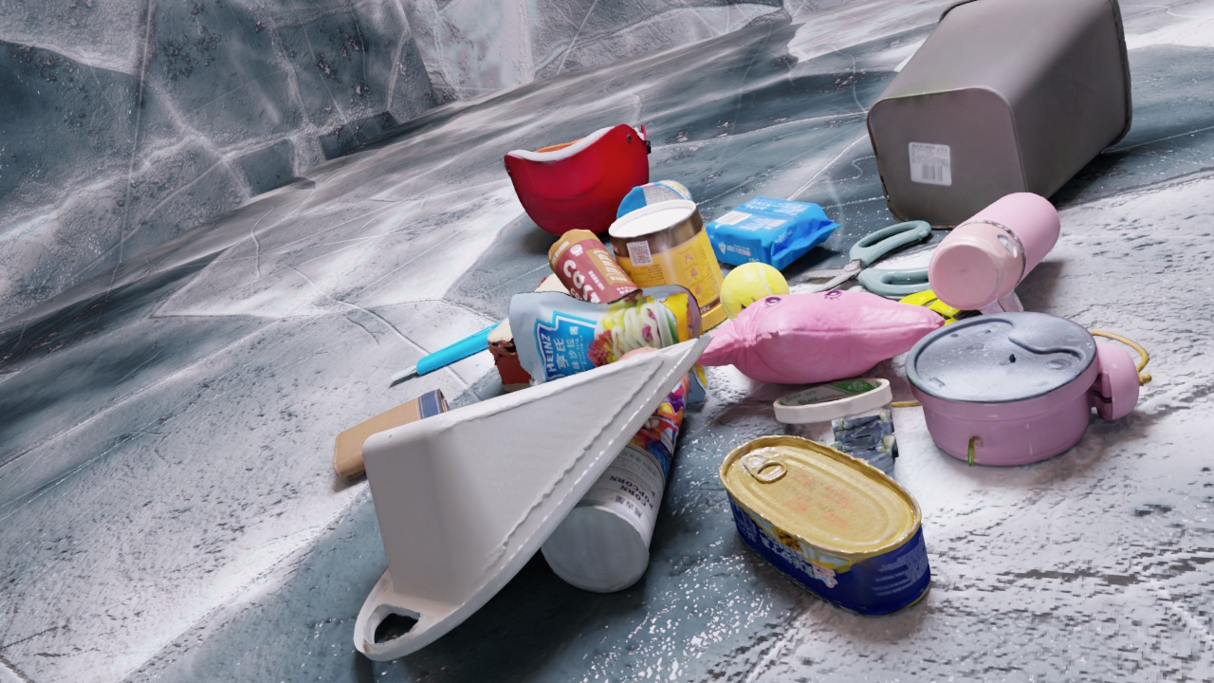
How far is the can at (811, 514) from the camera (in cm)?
53.4
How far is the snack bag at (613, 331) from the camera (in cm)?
78.2
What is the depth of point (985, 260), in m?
0.68
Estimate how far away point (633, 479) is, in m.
0.61
